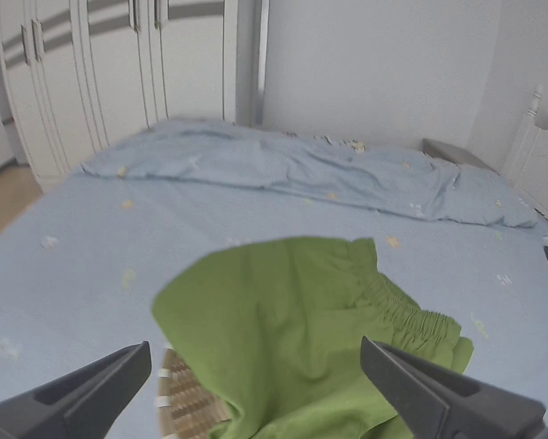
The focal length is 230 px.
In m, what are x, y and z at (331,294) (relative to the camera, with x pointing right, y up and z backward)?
(0.061, -0.078, -0.232)

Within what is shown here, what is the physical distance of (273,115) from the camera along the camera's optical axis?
4.826 feet

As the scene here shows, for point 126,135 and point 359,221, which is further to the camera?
point 126,135

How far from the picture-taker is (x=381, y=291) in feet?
0.768

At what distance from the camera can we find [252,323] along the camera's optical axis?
162mm

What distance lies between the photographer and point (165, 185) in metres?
0.576

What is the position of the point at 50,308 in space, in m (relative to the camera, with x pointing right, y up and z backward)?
(-0.352, -0.138, -0.251)

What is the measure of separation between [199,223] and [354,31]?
1.453m

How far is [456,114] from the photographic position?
52.08 inches

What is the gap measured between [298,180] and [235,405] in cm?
53.5

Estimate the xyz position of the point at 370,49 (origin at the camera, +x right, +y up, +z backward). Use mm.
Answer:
(598, 1028, -1175)

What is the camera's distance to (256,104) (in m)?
1.406

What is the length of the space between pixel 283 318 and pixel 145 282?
0.250 meters

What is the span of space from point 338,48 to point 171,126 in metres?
1.103

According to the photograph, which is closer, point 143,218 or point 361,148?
point 143,218

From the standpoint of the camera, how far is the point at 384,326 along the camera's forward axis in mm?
207

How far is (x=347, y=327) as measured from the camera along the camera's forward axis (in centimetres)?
21.4

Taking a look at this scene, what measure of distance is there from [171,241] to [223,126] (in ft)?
1.906

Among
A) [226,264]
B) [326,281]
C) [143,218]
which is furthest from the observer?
[143,218]

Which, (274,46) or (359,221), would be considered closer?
(359,221)

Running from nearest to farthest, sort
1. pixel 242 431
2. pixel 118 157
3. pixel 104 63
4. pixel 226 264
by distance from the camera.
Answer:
pixel 242 431 < pixel 226 264 < pixel 118 157 < pixel 104 63

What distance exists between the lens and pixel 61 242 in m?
0.366

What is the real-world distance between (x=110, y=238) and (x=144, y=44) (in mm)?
945
